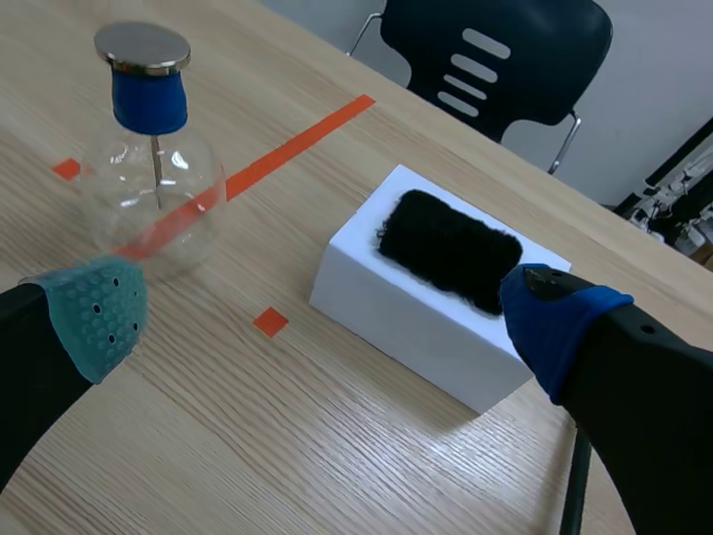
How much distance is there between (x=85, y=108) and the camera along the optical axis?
0.40 meters

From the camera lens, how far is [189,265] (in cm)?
32.8

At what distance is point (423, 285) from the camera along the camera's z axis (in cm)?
27.9

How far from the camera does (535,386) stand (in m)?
0.35

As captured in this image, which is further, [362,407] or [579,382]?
[362,407]

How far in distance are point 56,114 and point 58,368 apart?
1.327 feet

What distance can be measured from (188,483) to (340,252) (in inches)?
6.38

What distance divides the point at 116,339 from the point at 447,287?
21.1cm

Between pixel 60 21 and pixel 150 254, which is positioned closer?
pixel 150 254

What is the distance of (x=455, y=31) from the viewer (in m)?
0.91

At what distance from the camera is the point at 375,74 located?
0.58 m

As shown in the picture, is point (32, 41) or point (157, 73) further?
point (32, 41)

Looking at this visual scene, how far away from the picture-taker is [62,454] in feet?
0.79

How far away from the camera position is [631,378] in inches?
2.91

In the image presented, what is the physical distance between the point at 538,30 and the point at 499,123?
216 mm

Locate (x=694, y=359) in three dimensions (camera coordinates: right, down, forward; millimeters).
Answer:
(48, 14, 62)

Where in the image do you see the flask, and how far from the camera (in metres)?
(156, 188), 0.264 metres

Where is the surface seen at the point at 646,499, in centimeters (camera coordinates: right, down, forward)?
(4.7, 3.9, 7.2)
